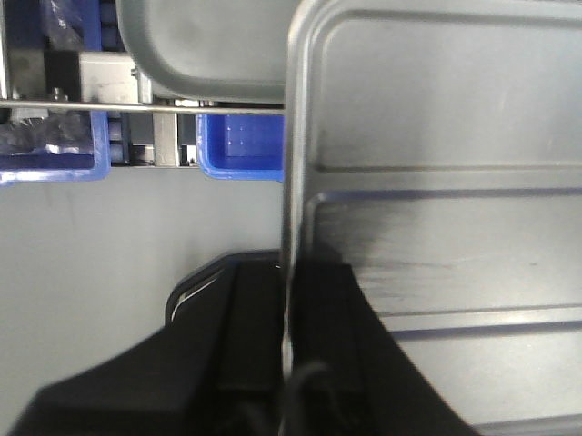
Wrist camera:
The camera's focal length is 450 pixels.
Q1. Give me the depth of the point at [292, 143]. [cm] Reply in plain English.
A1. The point at [292, 143] sits about 11.7 cm away.

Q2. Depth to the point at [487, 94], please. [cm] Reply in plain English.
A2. It's about 12.5 cm away.

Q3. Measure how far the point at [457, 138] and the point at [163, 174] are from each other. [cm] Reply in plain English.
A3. They're about 89.2 cm apart.

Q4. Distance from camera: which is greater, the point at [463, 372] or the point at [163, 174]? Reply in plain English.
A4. Probably the point at [163, 174].

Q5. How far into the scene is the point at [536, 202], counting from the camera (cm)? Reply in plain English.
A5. Roughly 13.7 cm from the viewpoint.

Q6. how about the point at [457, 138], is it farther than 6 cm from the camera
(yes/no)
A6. yes

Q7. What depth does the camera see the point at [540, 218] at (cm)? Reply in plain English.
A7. 13.9 cm from the camera.

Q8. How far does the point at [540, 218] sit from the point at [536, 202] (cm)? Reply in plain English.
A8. roughly 0.6 cm

